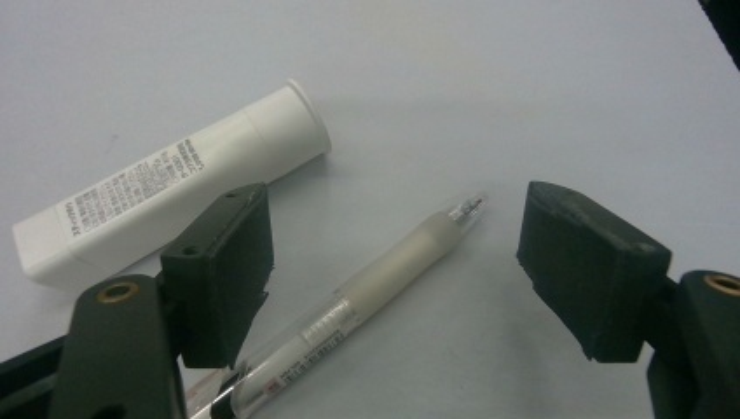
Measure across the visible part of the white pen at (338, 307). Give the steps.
Physical size ≈ 1.0 cm
Edges: (330, 297), (354, 327)
Size in pixels = sqrt((354 - 330)^2 + (327 - 297)^2) = 38 px
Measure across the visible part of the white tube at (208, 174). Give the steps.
Physical size ≈ 8.7 cm
Edges: (24, 270), (318, 117)
Size in pixels = sqrt((318 - 24)^2 + (270 - 117)^2) = 331 px
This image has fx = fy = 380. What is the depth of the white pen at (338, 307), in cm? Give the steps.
Depth = focal length * physical size / size in pixels = 380 * 1.0 / 38 = 10.0 cm
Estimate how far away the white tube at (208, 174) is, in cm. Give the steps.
Depth = focal length * physical size / size in pixels = 380 * 8.7 / 331 = 10.0 cm
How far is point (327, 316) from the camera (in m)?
0.100
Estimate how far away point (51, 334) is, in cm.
10.8
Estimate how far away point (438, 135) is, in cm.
13.8
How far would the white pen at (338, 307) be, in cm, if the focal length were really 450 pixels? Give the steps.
Depth = focal length * physical size / size in pixels = 450 * 1.0 / 38 = 11.8 cm
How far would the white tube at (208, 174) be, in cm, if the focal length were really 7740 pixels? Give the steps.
Depth = focal length * physical size / size in pixels = 7740 * 8.7 / 331 = 203.4 cm
